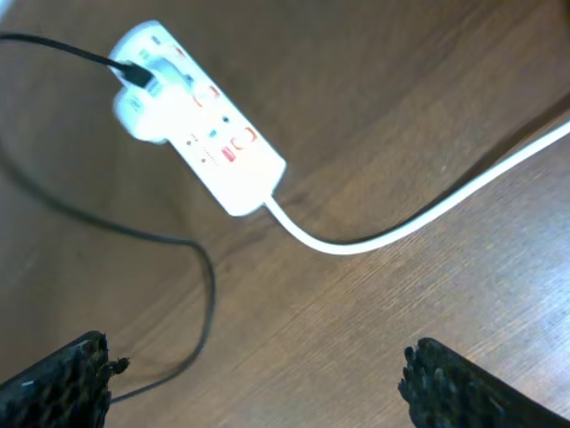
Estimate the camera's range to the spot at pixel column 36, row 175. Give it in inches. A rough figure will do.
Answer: 17
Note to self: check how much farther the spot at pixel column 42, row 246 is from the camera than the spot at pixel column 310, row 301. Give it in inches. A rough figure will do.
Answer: 3
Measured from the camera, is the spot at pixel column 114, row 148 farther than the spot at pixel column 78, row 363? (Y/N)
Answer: Y
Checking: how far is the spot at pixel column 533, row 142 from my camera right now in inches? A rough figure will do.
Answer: 12
